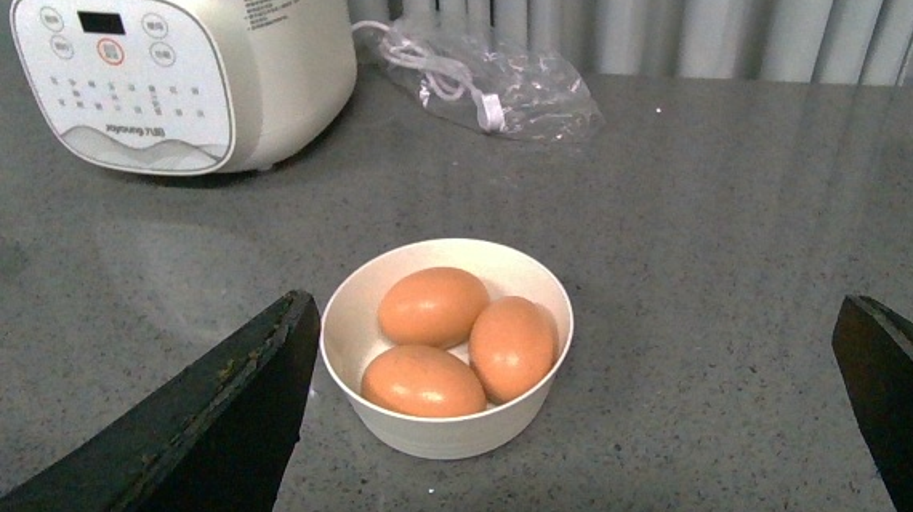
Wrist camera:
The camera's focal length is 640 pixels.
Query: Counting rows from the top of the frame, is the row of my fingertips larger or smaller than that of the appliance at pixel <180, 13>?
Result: Larger.
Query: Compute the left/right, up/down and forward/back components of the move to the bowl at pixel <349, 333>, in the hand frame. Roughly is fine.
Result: 9 cm to the left / 16 cm down / 16 cm forward.
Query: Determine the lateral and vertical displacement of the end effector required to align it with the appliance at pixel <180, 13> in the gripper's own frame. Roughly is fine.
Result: 22 cm to the left / 4 cm down.
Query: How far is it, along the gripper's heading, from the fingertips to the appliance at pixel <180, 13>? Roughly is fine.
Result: 32 cm.
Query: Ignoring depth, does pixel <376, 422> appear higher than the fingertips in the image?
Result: No.
